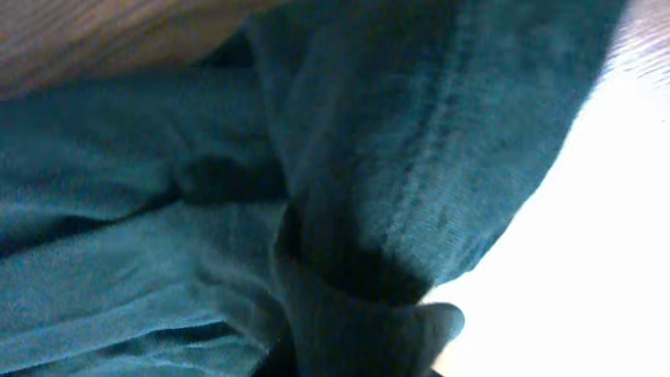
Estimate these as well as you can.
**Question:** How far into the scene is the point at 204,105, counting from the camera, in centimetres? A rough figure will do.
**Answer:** about 13 centimetres

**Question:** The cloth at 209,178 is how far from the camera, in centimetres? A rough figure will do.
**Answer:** about 14 centimetres

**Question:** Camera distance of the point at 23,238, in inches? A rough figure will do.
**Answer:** about 6 inches

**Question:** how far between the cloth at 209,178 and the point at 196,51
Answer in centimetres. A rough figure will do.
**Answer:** about 5 centimetres

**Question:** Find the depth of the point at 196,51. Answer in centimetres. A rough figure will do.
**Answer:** about 12 centimetres

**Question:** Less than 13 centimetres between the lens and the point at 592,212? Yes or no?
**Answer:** no

